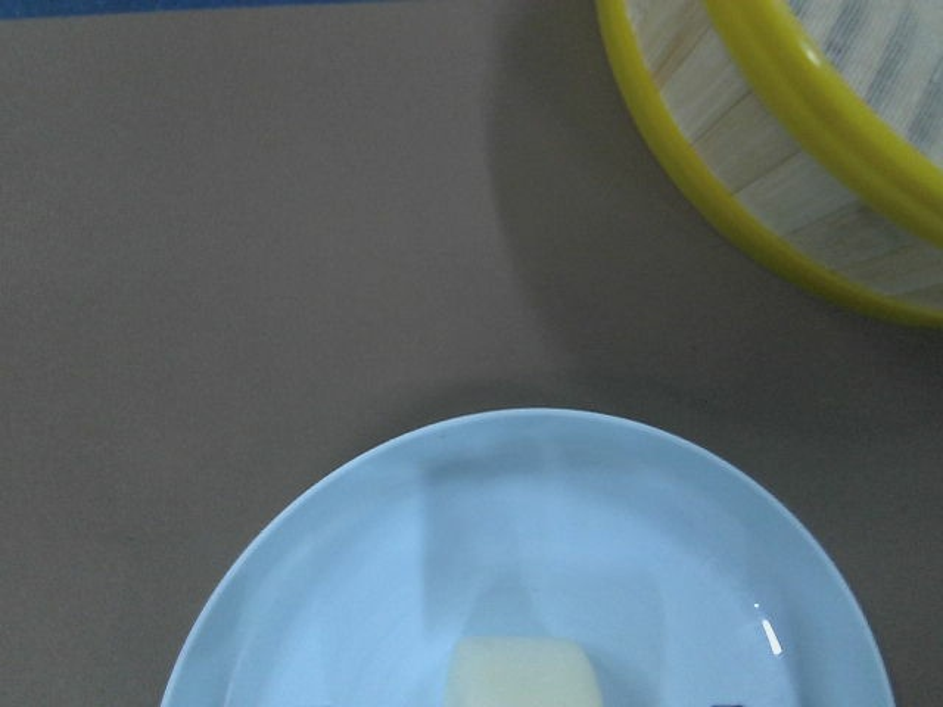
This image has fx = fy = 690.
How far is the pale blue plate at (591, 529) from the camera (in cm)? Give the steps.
Real span ≈ 14.3 cm
Edges: (240, 558), (827, 558)
Span in the image = 827 - 240 = 587 px
Depth = focal length × real span / span in the image = 690 × 14.3 / 587 = 16.8 cm
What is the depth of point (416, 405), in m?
0.188
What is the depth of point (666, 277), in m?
0.199
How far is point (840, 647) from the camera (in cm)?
17.5
